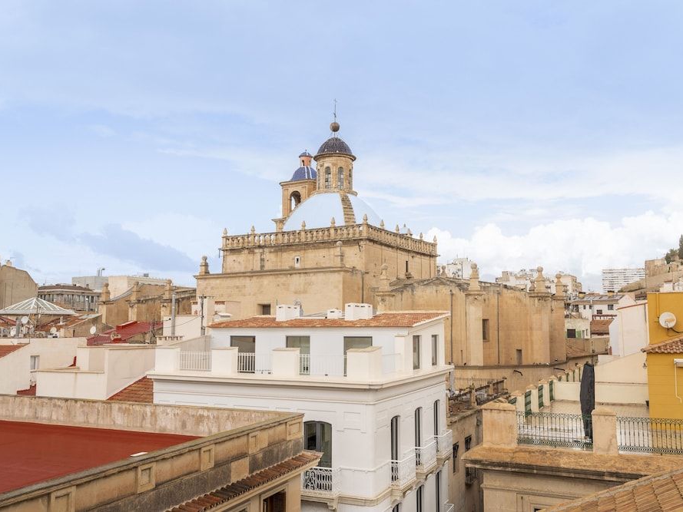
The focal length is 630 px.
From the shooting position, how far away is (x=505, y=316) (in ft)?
111

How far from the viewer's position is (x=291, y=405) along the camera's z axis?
1729 cm

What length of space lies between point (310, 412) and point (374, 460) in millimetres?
2116

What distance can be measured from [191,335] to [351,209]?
15.8 meters

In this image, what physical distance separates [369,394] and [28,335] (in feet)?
66.3

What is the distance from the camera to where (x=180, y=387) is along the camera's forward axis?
1901cm

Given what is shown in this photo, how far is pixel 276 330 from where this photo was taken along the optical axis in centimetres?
2007

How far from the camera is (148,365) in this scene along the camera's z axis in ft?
74.6

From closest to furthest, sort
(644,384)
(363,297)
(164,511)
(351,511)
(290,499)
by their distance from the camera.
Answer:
(164,511)
(290,499)
(351,511)
(644,384)
(363,297)

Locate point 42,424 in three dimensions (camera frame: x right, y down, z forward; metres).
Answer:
(-7.26, 4.09, 15.26)

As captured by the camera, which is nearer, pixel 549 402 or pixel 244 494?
pixel 244 494

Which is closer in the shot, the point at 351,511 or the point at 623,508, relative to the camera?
the point at 623,508

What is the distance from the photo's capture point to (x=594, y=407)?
54.9 ft

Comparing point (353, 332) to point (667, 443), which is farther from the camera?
point (353, 332)

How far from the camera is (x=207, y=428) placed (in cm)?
1383

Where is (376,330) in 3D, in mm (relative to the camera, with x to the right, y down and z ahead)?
(1046, 2255, 18932)

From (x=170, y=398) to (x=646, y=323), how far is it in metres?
19.3

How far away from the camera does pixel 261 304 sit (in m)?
37.7

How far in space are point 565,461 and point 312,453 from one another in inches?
222

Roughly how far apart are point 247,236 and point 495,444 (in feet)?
89.9

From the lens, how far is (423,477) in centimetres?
1902

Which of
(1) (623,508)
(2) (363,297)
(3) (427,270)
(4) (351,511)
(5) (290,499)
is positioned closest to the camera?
(1) (623,508)

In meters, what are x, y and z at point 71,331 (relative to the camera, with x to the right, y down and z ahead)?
(-15.50, 4.32, 35.99)
